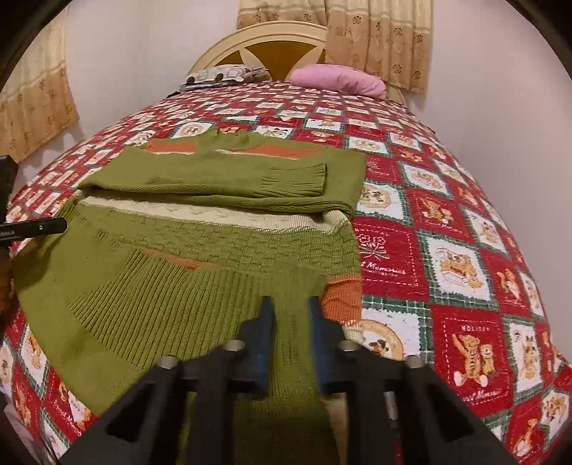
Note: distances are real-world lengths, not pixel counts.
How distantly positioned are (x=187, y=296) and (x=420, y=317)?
155 millimetres

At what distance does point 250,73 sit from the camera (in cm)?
115.6

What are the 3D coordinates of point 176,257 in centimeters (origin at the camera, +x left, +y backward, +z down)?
(8.3, -14.9, 0.8)

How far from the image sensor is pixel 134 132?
0.47 metres

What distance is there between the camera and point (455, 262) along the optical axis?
16.7 centimetres

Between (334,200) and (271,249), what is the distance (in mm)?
78

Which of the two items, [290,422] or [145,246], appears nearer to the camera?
[290,422]

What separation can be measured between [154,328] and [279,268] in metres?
0.09

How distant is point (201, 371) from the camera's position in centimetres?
6.2

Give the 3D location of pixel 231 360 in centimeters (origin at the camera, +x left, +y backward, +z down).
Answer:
(2.0, -6.8, 4.0)

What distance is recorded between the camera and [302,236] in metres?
0.17

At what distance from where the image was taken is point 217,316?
4.66 inches

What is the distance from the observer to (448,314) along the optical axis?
12.6cm

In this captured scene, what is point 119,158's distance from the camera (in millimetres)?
286

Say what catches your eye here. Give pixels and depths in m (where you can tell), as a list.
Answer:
- pink pillow (336, 79): 0.899 m
- green knitted sweater (200, 250): 0.156 m
- cream headboard (261, 47)
- patterned pillow (222, 75): 1.092 m

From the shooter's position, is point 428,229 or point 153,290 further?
point 428,229

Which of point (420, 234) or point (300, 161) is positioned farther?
point (300, 161)

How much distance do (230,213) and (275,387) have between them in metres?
0.15
